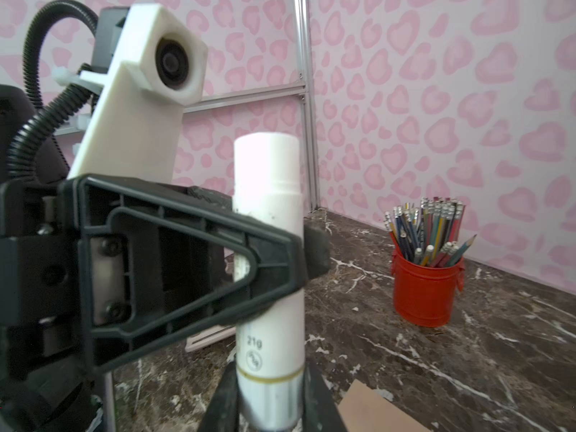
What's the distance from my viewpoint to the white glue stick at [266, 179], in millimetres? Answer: The camera is 78 mm from the white glue stick at [266, 179].
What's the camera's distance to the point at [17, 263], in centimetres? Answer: About 7.0 cm from the camera.
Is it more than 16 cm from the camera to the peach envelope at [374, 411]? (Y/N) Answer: Y
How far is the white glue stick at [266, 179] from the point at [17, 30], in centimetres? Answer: ~66.3 cm
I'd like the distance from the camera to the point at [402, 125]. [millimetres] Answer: About 635 mm from the camera.
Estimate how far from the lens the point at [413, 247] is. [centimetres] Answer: Roughly 41.5 cm from the viewpoint.
